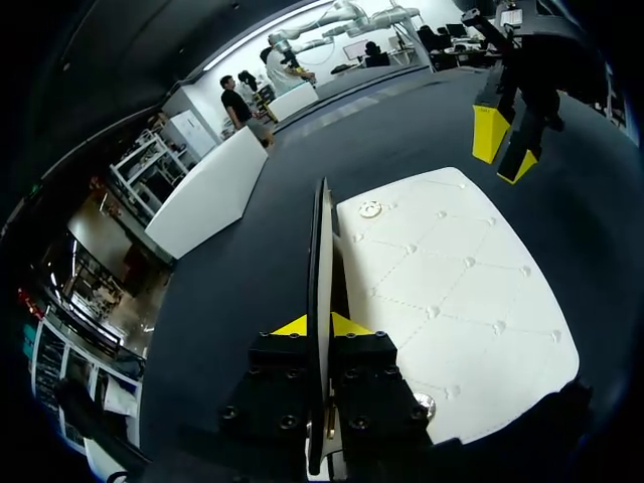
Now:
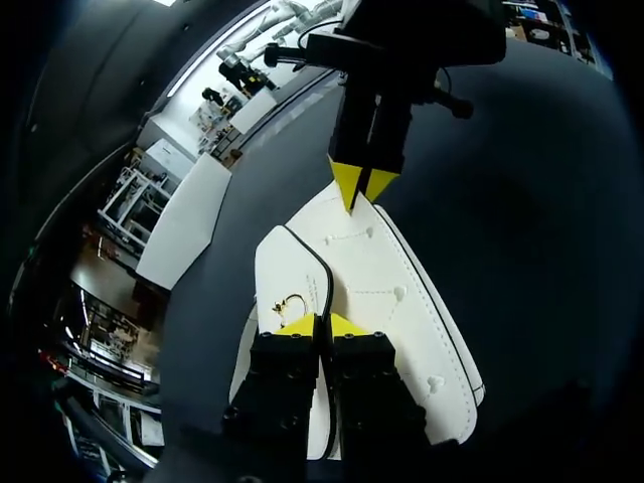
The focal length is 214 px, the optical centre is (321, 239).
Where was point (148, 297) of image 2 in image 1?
[140, 263]
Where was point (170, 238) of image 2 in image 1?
[196, 203]
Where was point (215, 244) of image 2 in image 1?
[247, 219]
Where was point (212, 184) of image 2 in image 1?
[250, 159]
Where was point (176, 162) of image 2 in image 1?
[198, 136]
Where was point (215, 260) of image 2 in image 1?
[247, 235]
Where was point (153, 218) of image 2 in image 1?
[165, 186]
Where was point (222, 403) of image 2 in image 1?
hidden
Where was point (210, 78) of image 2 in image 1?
[250, 62]
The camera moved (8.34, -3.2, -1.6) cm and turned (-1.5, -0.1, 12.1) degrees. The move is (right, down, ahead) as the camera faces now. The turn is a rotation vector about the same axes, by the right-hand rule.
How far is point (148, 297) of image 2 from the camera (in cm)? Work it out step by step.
In image 1: (140, 263)
Lens distortion: too large to triangulate
Estimated depth ≈ 312.1 cm
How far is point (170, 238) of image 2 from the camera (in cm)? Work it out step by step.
In image 1: (196, 203)
Lens distortion: too large to triangulate
Estimated depth ≈ 44.9 cm
